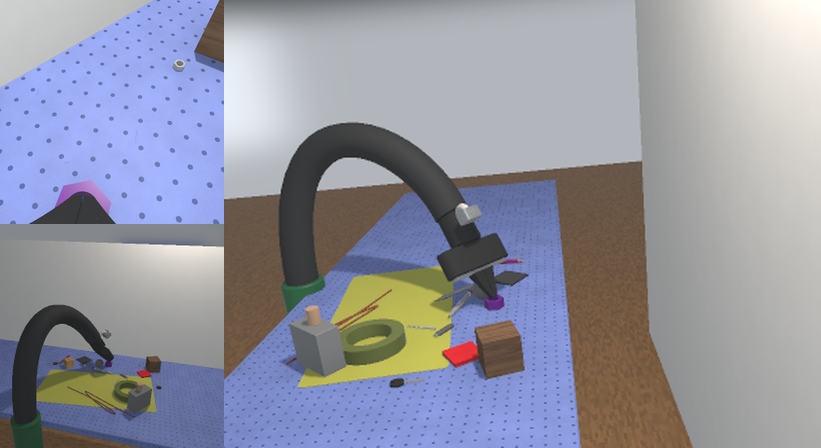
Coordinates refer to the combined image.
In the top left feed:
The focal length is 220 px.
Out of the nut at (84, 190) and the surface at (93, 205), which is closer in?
The surface at (93, 205), by the look of it.
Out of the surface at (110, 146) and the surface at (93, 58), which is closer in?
The surface at (110, 146), by the look of it.
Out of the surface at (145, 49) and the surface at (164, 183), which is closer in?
The surface at (164, 183), by the look of it.
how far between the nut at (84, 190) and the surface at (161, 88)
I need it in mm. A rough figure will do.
Somewhere around 116 millimetres.
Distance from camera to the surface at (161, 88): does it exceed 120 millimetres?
Yes
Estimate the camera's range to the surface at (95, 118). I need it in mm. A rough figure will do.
About 188 millimetres.
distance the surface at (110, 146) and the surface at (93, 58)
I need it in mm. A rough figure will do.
Straight line: 95 millimetres.
